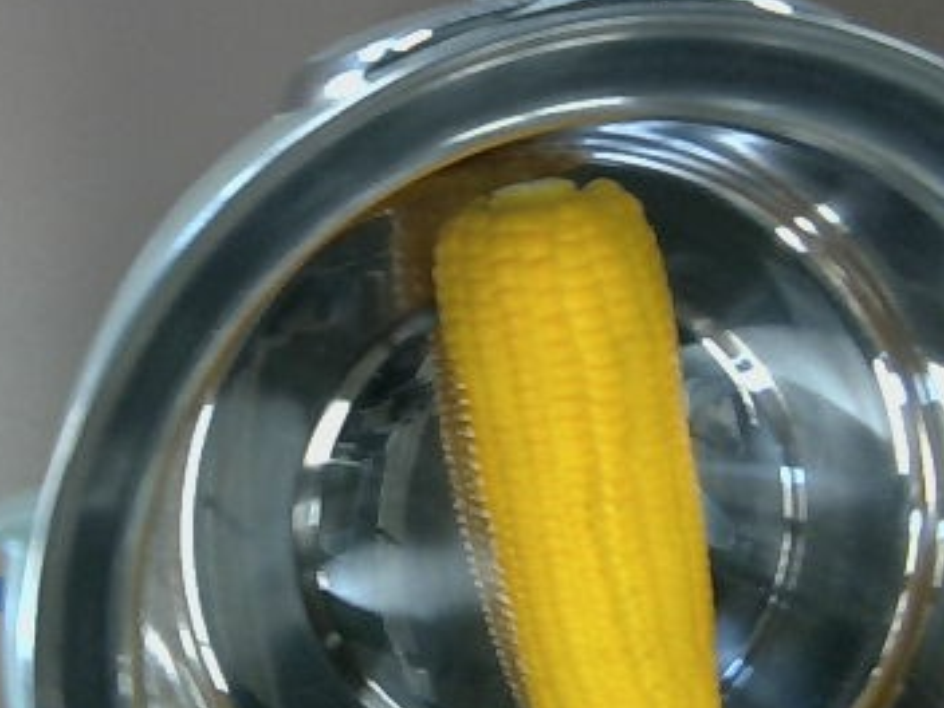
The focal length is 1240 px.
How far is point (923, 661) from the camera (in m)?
0.29
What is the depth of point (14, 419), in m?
0.34
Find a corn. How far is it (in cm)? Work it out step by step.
Position in the image: (564, 400)
Edges: (478, 573), (704, 540)
Apparent size = √((704 − 478)² + (573 − 540)²) = 228 px
Actual size ≈ 5.1 cm
Distance = focal length × actual size / apparent size = 1240 × 5.1 / 228 = 27.7 cm
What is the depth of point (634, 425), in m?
0.26
